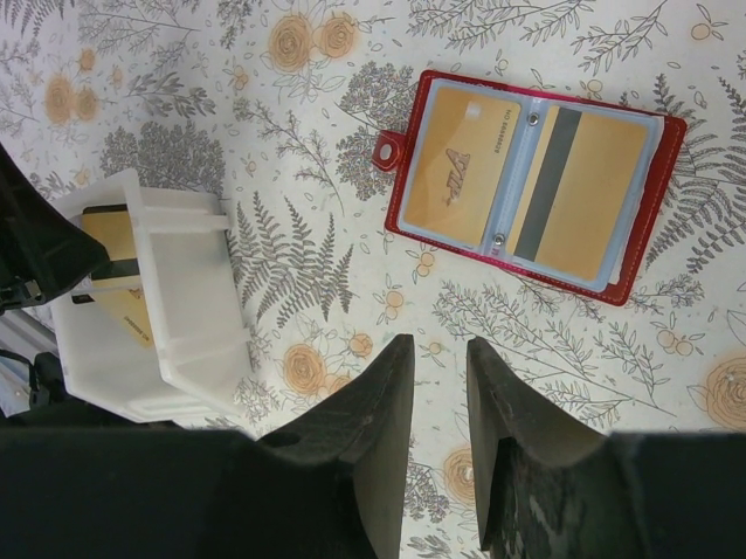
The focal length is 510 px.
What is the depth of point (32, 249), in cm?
26.6
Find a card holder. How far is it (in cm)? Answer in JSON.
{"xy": [531, 168], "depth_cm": 28.5}
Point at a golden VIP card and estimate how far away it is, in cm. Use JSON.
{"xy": [467, 140], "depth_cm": 30.0}
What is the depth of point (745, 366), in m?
0.26
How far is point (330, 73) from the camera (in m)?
0.35
